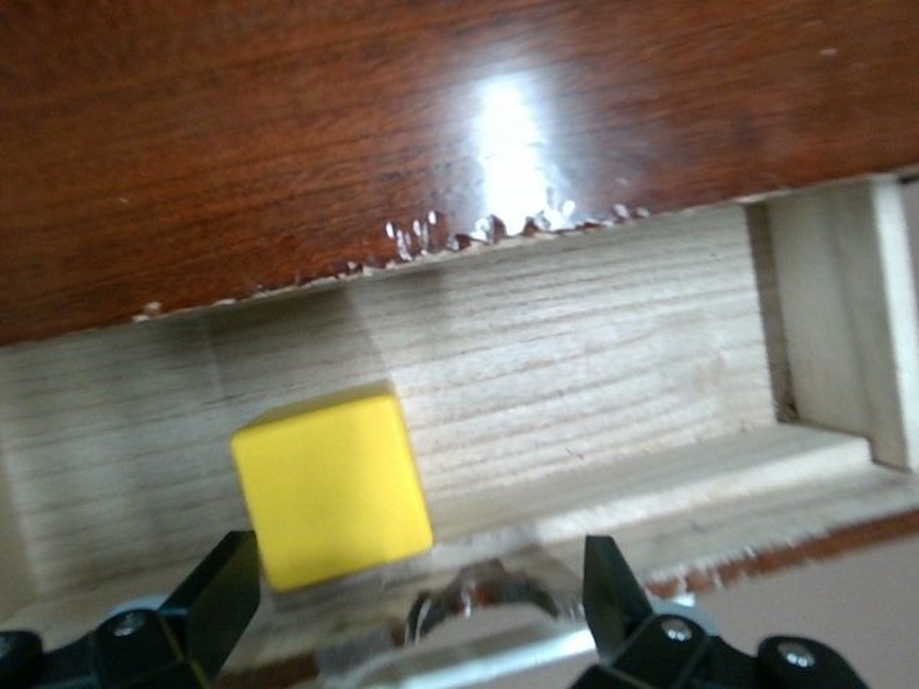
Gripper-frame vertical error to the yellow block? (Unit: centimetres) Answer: Up 2.6cm.
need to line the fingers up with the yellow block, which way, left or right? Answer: Left.
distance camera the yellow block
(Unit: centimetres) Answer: 15.8cm.
